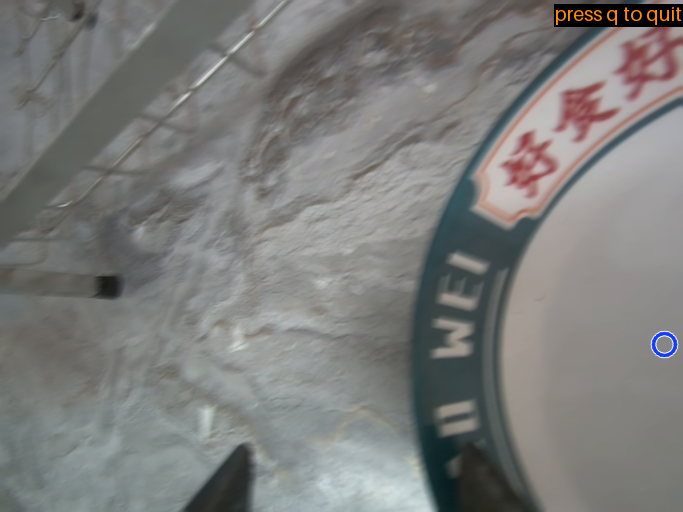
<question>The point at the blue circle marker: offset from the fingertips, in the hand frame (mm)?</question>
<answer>86 mm right, 33 mm up, 8 mm forward</answer>
